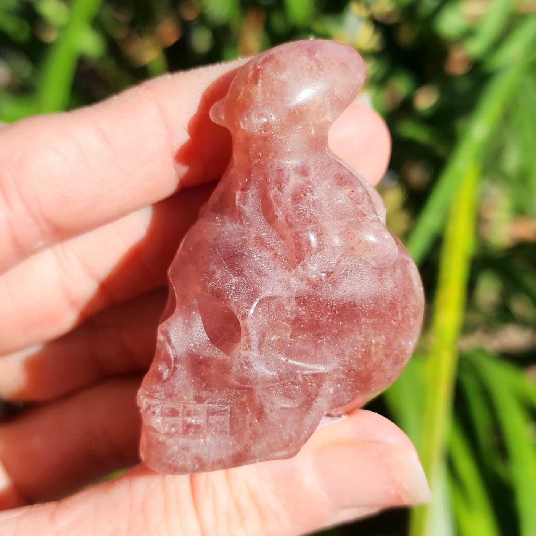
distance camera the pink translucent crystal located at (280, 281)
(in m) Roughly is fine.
The pink translucent crystal located at (280, 281) lies at roughly 0.12 m from the camera.
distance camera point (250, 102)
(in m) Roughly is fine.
Point (250, 102) lies at roughly 0.11 m from the camera.
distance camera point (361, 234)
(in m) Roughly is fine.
Point (361, 234) lies at roughly 0.12 m from the camera.
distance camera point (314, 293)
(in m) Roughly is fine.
Point (314, 293) lies at roughly 0.12 m from the camera.
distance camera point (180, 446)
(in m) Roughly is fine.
Point (180, 446) lies at roughly 0.12 m from the camera.
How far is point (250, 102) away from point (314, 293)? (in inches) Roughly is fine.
The 3D distance between point (250, 102) and point (314, 293) comes to 1 in.
